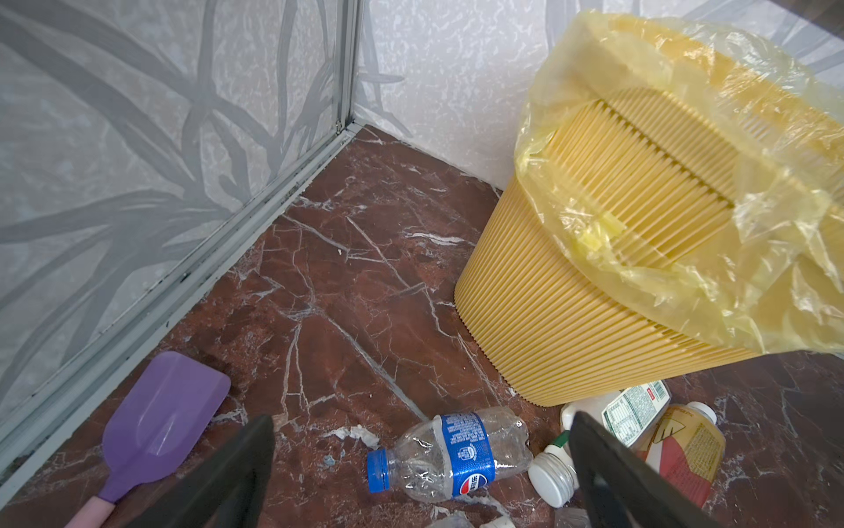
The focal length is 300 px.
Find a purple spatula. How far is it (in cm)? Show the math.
Location: (165, 411)
Endpoints: (106, 424), (174, 471)
Apparent size = √((174 − 106)² + (471 − 424)²) = 83 px
Physical size ≈ 6.7 cm
Distance from the camera = focal length × physical size / apparent size = 300 × 6.7 / 83 = 24.2 cm
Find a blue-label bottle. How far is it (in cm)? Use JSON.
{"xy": [457, 449], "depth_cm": 27.1}
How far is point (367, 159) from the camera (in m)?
0.529
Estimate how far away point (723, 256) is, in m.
0.144
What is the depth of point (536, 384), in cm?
32.8
